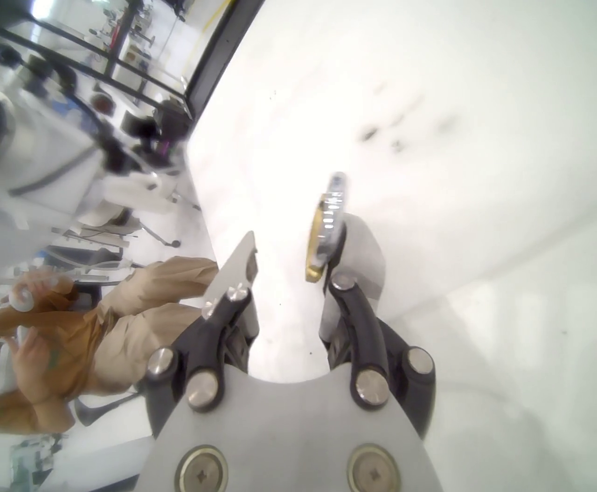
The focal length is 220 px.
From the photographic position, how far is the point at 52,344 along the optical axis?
632mm

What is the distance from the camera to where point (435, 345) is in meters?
0.112

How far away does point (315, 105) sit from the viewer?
0.202m

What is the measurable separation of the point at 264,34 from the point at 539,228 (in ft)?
1.209

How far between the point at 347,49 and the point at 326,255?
0.194 meters

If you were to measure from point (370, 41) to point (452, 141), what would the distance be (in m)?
0.119

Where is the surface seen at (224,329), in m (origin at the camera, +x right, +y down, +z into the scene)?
(-0.026, 0.034, 0.081)

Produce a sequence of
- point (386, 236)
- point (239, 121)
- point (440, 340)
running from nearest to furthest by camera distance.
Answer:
1. point (440, 340)
2. point (386, 236)
3. point (239, 121)

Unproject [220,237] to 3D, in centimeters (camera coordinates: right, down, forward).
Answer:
(-9.1, 0.2, 27.4)

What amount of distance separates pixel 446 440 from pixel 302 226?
0.155 metres

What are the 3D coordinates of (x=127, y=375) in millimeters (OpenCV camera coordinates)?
(-508, 424, 646)

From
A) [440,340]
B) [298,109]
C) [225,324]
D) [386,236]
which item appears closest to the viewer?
[225,324]

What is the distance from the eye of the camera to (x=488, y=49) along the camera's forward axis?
11.4 cm

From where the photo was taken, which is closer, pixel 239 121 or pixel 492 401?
pixel 492 401

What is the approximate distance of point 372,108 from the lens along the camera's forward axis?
161 millimetres

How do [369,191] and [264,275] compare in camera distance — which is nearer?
[369,191]

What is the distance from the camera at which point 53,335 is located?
651 mm

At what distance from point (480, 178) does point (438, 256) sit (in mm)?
45

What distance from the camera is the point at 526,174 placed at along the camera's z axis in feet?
0.319

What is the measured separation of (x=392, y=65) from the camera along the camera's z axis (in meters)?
0.154

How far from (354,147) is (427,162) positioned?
0.055 m

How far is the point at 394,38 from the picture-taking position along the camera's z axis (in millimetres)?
157
